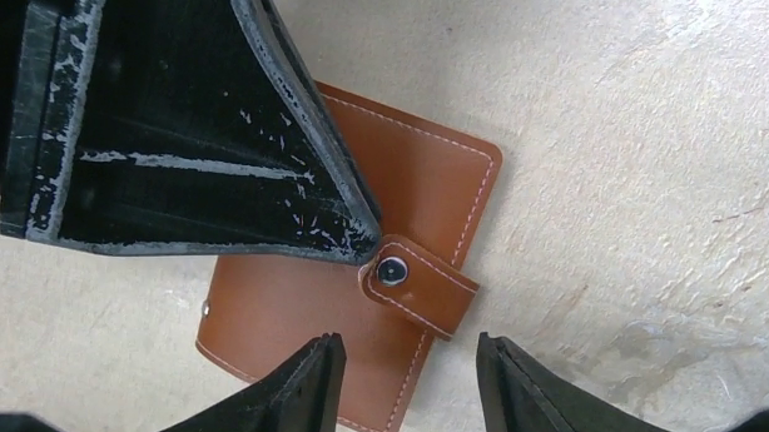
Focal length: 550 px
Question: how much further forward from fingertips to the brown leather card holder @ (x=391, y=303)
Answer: 0.018 m.

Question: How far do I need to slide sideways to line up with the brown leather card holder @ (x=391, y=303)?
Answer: Left: 0.007 m.

